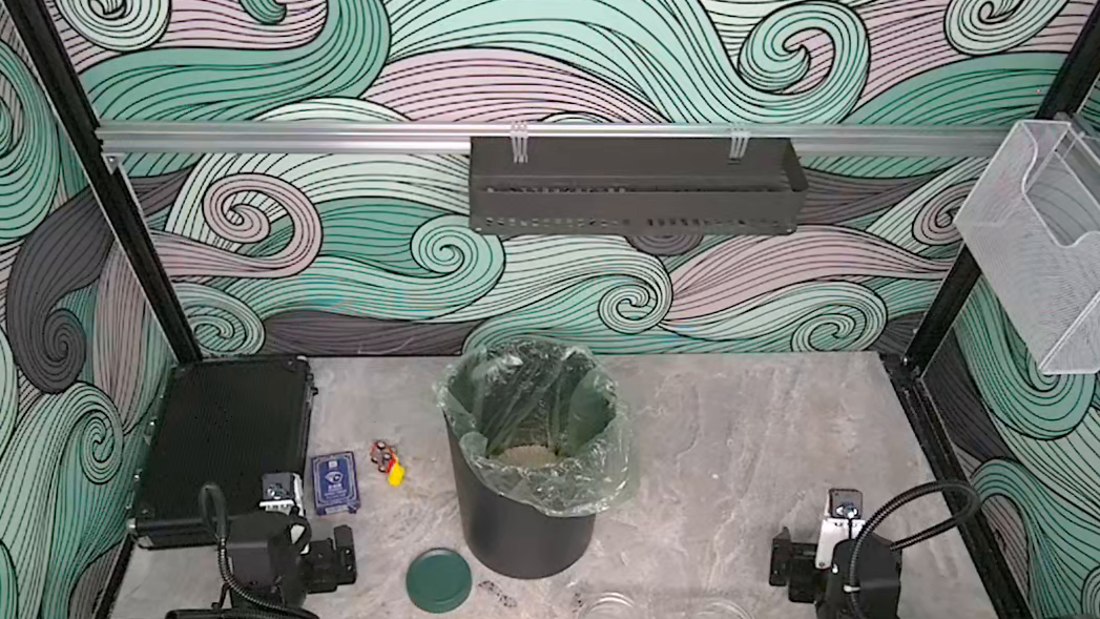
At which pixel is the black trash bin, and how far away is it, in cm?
(507, 534), 96.0 cm
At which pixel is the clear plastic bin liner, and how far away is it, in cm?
(542, 426), 100.9 cm
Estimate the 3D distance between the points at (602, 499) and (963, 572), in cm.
52.7
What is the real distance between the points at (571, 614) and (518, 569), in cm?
9.4
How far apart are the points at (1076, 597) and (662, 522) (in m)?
0.503
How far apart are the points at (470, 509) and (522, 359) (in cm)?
19.7
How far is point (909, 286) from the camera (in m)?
1.176
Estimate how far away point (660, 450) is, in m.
1.122
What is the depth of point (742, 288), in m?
1.187
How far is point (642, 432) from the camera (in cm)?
115.2
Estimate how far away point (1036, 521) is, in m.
1.009
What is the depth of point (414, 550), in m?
1.010
